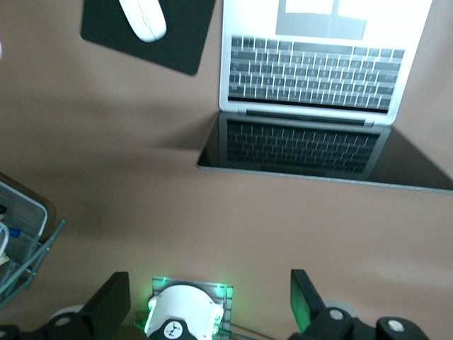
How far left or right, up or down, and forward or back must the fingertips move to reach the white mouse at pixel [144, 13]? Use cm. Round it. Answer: 12 centimetres left, 28 centimetres up, 28 centimetres forward
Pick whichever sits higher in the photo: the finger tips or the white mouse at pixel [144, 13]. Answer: the white mouse at pixel [144, 13]
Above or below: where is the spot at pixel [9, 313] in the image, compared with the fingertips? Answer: below
